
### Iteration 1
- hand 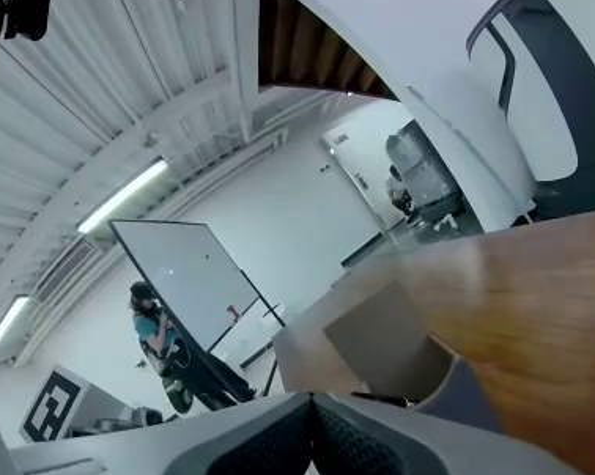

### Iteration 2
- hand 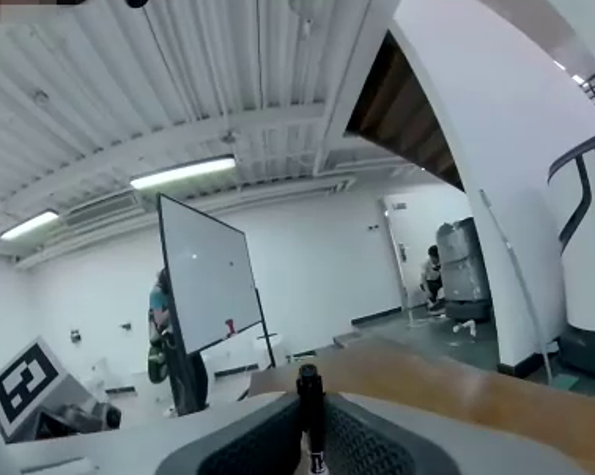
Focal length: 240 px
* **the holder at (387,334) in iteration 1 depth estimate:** 0.6ft.
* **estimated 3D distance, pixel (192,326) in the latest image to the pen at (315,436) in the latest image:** 4.3ft.
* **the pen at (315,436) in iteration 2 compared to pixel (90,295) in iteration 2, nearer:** The pen at (315,436) in iteration 2.
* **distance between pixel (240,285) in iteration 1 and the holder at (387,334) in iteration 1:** 6.5ft.
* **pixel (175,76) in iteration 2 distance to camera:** 5.6ft.
